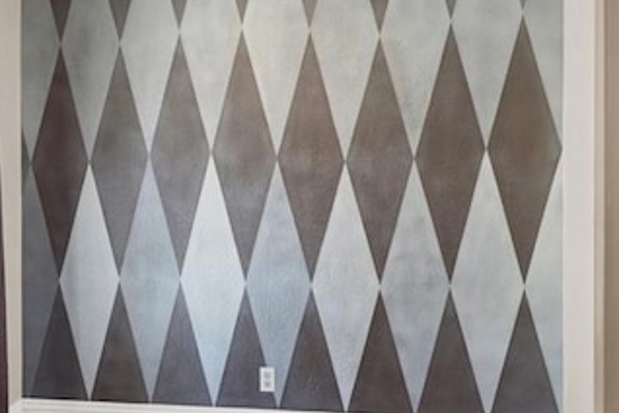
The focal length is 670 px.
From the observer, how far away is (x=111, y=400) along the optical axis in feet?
11.4

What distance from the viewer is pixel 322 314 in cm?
348

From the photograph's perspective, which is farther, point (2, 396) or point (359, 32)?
point (359, 32)

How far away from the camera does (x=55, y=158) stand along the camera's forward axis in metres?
3.47

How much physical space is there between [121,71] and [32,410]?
6.27 feet

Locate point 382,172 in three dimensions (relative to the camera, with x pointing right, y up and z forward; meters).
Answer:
(0.35, 0.17, 3.48)

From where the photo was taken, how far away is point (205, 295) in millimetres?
3475

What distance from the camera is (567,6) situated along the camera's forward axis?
11.3 feet

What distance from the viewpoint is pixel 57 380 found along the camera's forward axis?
3.47 metres

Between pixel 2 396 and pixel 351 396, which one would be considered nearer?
pixel 2 396

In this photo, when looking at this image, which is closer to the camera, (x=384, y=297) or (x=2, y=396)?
(x=2, y=396)

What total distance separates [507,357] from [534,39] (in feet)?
5.07

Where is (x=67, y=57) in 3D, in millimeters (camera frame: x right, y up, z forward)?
(-1312, 810, 3482)

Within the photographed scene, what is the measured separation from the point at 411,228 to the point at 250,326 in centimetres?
95

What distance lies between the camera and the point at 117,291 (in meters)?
3.48

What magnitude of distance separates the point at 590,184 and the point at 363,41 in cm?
123

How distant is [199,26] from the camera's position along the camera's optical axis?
11.4 ft

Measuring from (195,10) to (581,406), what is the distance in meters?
2.63

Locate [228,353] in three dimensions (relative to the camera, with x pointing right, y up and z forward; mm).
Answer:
(-428, -770, 3474)

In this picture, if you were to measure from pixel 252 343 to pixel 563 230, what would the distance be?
63.3 inches

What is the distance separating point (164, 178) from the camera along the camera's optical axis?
11.4 feet
